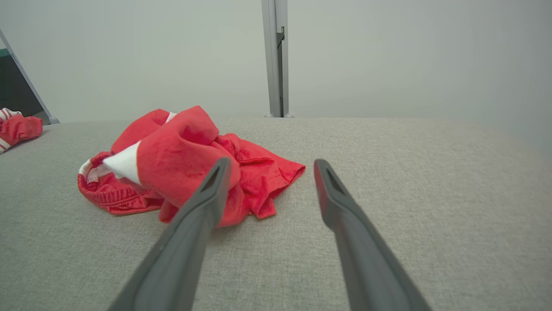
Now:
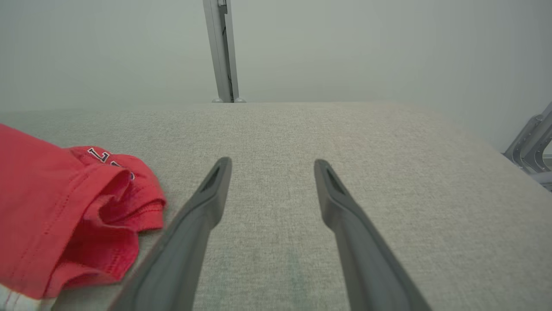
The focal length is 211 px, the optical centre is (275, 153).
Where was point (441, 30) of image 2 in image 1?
[495, 49]
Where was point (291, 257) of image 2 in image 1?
hidden
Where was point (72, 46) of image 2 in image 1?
[152, 68]
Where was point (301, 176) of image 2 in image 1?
[366, 181]
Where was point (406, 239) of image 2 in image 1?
[470, 238]
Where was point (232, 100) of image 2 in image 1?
[282, 115]
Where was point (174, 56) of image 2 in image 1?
[234, 77]
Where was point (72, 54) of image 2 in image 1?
[151, 75]
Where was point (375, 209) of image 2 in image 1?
[439, 212]
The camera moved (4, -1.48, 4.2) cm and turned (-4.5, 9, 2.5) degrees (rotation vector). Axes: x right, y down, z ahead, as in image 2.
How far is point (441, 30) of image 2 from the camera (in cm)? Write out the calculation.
Same point in image 1: (495, 49)
Lens distortion: too large to triangulate
Depth ≈ 53.2 cm
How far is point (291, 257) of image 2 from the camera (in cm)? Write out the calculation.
Same point in image 1: hidden, so can't triangulate
Depth ≈ 14.9 cm
